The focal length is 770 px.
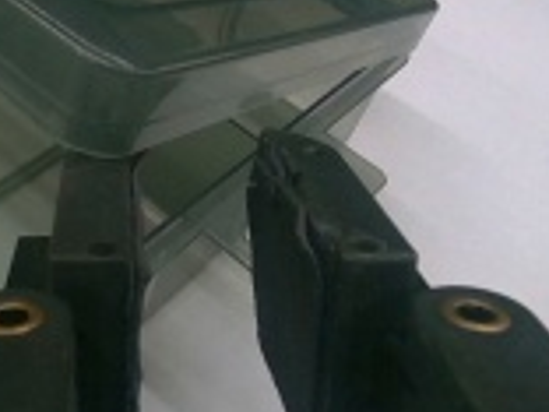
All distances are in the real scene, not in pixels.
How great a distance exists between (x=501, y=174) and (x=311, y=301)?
0.549 feet

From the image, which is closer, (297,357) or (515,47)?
(297,357)

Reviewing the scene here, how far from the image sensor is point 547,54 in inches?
11.24

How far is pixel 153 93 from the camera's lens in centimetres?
9.3

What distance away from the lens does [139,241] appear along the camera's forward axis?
0.081m

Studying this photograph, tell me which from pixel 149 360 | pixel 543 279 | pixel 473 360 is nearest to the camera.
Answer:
pixel 473 360

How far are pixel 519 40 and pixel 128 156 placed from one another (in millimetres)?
223

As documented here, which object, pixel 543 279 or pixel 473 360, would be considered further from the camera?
pixel 543 279

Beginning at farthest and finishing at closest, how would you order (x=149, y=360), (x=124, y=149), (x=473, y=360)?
(x=149, y=360), (x=124, y=149), (x=473, y=360)

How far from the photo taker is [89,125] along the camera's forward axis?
93 millimetres

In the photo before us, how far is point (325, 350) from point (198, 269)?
0.328 feet

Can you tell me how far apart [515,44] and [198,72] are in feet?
0.690

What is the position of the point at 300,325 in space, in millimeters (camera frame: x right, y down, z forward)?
(2, 13, 84)

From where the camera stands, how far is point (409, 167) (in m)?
0.226

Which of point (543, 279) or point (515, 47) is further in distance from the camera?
point (515, 47)

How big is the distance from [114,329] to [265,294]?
2.4 centimetres

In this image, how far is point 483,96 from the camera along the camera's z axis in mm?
259

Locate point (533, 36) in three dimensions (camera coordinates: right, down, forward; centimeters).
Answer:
(9.0, -6.1, 29.0)

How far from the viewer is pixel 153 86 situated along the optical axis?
0.092 m

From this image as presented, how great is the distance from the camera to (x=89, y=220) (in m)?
0.081

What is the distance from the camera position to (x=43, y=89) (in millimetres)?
93

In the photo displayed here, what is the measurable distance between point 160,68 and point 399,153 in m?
0.145

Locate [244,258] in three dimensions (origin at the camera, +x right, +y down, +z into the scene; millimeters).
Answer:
(-8, 12, 183)
